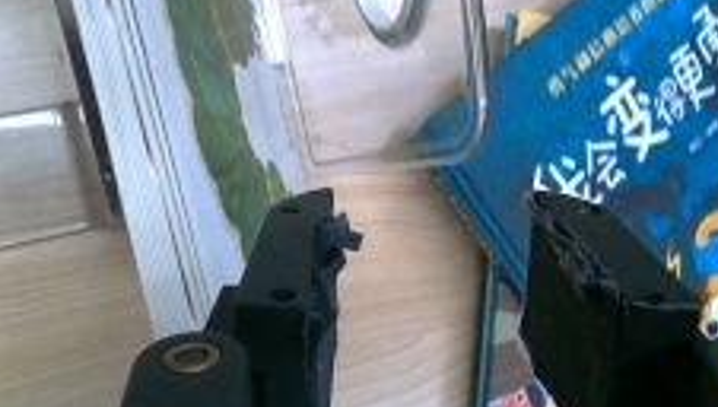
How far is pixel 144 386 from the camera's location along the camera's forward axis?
0.068m

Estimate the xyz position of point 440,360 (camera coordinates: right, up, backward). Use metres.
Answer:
(0.037, -0.072, -0.310)

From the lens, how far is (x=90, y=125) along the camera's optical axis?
0.828 ft

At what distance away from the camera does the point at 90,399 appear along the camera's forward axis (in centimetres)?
25.7

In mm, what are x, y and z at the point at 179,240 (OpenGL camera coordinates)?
(-40, -8, -153)

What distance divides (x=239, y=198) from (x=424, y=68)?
6.0cm

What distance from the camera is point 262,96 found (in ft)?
0.779

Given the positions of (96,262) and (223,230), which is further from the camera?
(96,262)

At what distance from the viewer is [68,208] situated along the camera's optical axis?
25.4cm

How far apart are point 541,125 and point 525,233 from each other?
47 mm

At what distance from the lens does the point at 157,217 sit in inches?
5.95

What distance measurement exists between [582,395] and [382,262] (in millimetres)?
214

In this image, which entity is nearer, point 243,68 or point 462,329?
point 243,68

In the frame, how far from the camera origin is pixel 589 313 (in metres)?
0.086

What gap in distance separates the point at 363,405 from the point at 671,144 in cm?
18.7

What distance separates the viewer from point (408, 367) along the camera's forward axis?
11.99 inches

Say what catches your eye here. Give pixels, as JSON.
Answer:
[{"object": "clear acrylic rack", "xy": [392, 33]}]

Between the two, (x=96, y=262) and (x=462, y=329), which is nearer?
(x=96, y=262)
